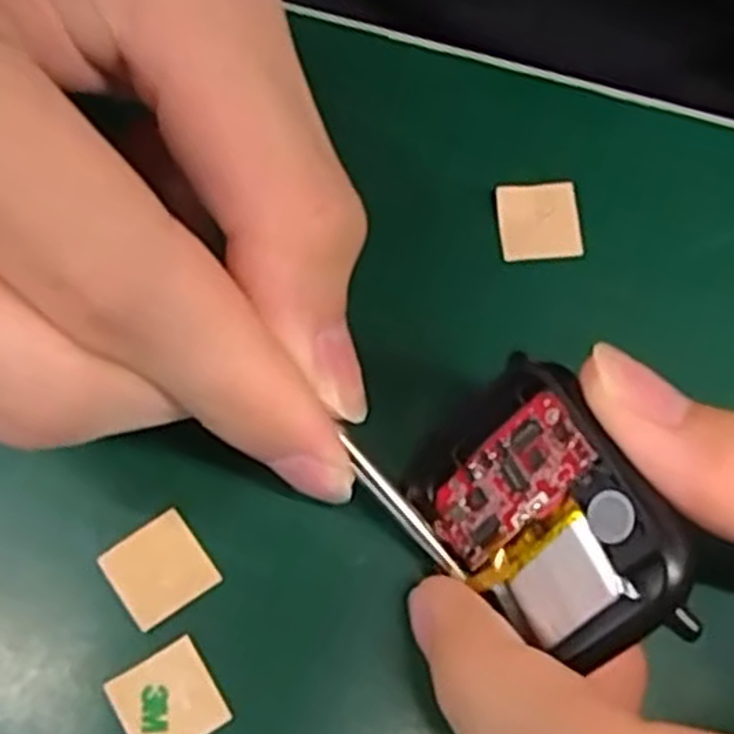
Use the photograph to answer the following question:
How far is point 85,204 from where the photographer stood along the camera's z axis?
107mm

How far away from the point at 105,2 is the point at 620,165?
102mm

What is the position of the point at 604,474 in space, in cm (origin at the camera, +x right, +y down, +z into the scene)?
(3.3, 1.5, 12.4)

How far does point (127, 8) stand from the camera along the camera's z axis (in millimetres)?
124

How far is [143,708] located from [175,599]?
18 millimetres

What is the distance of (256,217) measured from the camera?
0.12m

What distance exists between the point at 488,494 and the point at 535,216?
0.202 ft

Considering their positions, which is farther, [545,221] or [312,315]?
[545,221]

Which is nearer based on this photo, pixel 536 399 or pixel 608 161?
pixel 536 399

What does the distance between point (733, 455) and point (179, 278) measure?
0.07 meters

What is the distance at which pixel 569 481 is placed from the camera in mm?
130

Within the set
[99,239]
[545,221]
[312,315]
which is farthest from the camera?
[545,221]

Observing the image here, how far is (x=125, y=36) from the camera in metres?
0.12

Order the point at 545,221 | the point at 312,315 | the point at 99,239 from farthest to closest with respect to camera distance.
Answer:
1. the point at 545,221
2. the point at 312,315
3. the point at 99,239

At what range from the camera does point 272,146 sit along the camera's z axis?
0.410 feet

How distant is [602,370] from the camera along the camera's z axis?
126 millimetres

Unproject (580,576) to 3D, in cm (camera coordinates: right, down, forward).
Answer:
(3.1, 3.1, 12.7)

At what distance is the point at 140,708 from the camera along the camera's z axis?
0.14 m

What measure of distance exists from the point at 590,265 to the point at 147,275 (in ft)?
0.30

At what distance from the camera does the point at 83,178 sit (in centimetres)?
10.8

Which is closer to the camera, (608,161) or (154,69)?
(154,69)

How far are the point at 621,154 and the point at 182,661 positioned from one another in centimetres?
12.7

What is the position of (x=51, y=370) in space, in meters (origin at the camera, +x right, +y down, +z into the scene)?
(-0.040, 0.001, 0.112)
